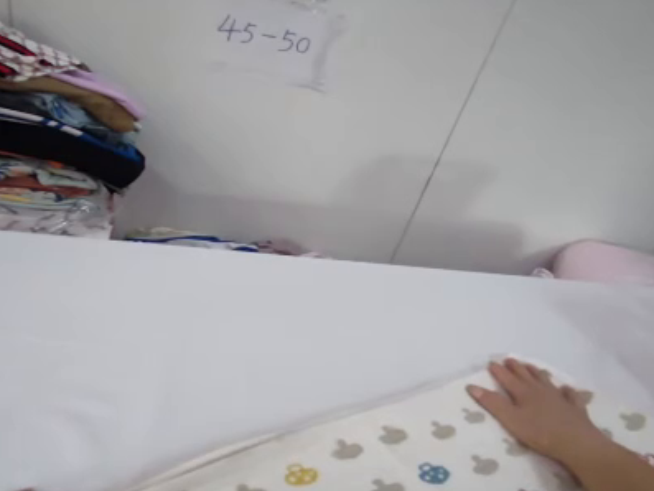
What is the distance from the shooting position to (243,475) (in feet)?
1.210

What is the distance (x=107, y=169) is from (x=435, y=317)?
2.012 ft

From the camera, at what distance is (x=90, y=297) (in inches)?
21.60

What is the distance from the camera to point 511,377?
0.564 meters

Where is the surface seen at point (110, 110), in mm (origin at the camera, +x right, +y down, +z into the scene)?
(-359, -293, 835)

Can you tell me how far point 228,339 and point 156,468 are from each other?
0.619 feet

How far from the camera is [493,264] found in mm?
1681

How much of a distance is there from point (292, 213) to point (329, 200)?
0.365 ft

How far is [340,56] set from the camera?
1161mm

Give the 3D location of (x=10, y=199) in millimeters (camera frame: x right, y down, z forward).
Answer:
(-520, -100, 813)

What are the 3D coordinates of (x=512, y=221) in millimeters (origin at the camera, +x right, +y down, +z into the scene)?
(599, -97, 1712)

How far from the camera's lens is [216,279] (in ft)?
2.127

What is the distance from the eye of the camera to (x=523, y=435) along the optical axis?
481 millimetres

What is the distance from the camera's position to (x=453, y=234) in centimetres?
151.3

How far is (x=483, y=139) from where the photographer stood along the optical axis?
142.2 cm
